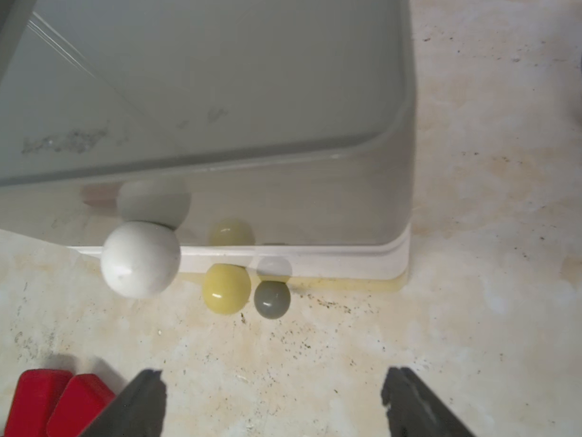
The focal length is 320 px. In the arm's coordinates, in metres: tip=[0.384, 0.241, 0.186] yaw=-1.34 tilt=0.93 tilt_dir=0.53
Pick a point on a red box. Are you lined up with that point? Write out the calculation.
Red box: at (42, 383)
Where the gripper would land if it went straight down: (360, 355)
Gap right in the picture ≈ -0.310 m
Gap up in the picture ≈ -0.031 m
Picture right, in the arm's axes = (cos(yaw), sin(yaw)) = (cos(-1.34), sin(-1.34)) = (0.229, -0.973)
Picture up, in the arm's axes = (-sin(yaw), cos(yaw)) = (0.973, 0.229)
Move = gap right × picture right + gap up × picture up = -0.310 × (0.229, -0.973) + (-0.031) × (0.973, 0.229) = (-0.101, 0.295) m
New position = tip + move = (0.384, 0.241) + (-0.101, 0.295) = (0.283, 0.536) m
Distance to move = √((-0.101)² + 0.295²) = 0.312 m
Lined up (within 0.02 m)? 0.312 ≥ 0.02, so no
